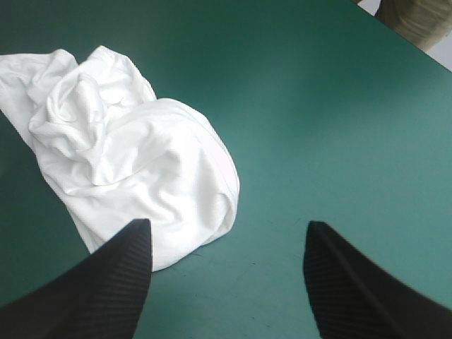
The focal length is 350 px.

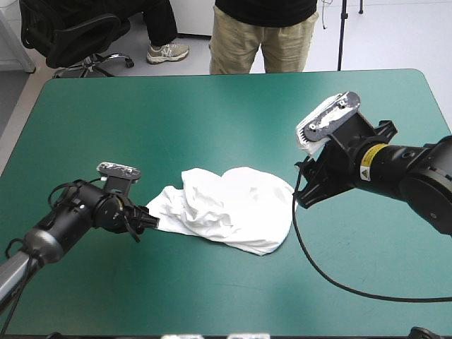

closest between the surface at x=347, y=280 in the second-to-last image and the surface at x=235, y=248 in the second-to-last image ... the surface at x=347, y=280 in the second-to-last image
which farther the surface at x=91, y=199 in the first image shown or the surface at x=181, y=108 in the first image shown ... the surface at x=181, y=108 in the first image shown
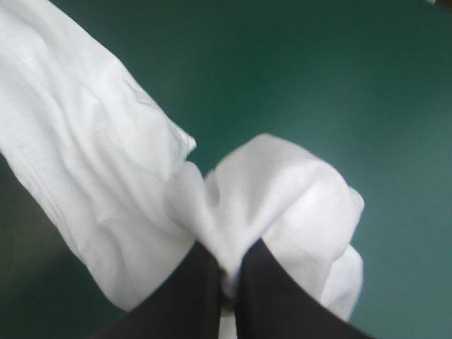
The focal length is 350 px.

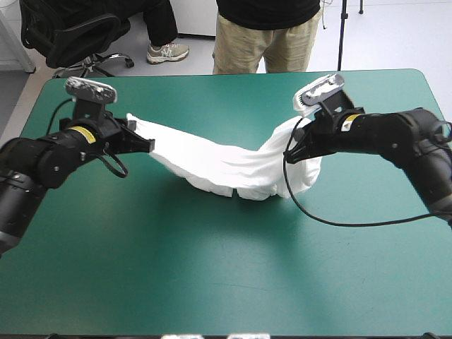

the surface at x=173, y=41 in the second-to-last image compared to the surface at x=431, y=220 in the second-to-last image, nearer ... the surface at x=431, y=220 in the second-to-last image
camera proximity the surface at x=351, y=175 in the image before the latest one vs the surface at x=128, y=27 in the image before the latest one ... the surface at x=351, y=175 in the image before the latest one
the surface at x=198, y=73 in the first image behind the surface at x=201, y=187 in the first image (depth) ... 10.4 centimeters
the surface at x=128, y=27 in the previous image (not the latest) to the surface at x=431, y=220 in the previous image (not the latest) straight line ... 43.6 centimeters
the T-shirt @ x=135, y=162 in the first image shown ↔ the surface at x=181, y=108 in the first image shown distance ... 9.3 centimeters
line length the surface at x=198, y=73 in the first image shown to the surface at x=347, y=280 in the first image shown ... 44.9 centimeters
